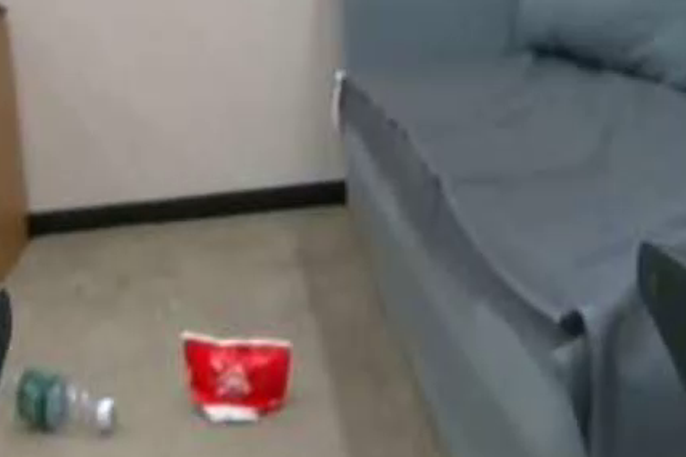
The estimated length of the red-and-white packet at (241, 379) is 6 inches.
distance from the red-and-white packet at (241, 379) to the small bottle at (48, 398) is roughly 11 inches
